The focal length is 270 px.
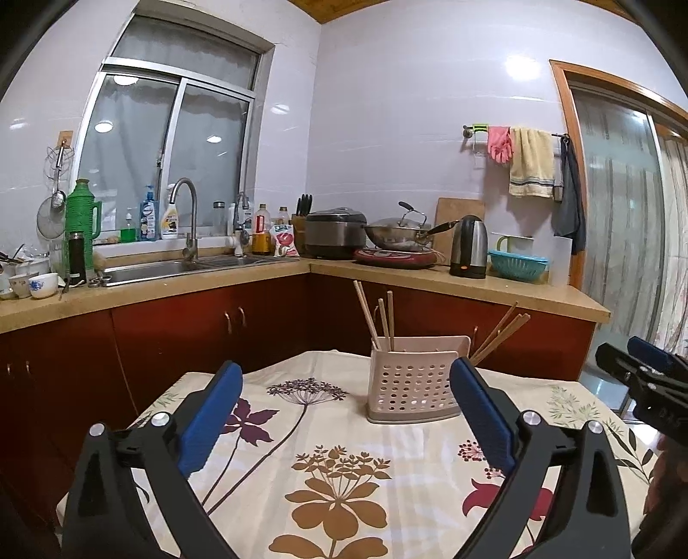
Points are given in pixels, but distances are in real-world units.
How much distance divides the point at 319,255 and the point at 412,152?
2.628 feet

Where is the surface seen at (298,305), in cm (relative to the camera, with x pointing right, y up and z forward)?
(-19.6, -6.7, 108.5)

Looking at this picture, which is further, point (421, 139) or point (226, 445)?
point (421, 139)

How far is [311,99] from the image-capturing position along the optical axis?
5.351 ft

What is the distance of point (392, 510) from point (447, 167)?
1.443 meters

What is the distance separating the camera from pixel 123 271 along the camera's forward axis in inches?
27.07

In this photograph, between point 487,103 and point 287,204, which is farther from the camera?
point 287,204

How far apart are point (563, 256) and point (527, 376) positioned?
0.540m

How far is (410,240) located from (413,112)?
864 millimetres

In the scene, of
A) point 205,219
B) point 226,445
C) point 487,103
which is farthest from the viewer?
point 205,219

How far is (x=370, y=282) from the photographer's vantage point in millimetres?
951

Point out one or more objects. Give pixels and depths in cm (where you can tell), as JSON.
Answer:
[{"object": "floral tablecloth", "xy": [336, 465], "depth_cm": 32.5}, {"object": "sink", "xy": [181, 264]}, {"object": "pale pink perforated utensil holder", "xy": [412, 383], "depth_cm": 40.6}, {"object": "L-shaped counter", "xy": [452, 284], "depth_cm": 77.3}]

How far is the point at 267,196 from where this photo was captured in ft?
4.990

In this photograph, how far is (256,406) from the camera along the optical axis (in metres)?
0.447

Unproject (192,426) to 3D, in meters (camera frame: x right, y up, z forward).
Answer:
(-0.049, -0.044, 0.066)

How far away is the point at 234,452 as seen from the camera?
1.055ft

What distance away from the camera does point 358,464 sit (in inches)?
12.85

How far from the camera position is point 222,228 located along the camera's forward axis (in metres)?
1.358
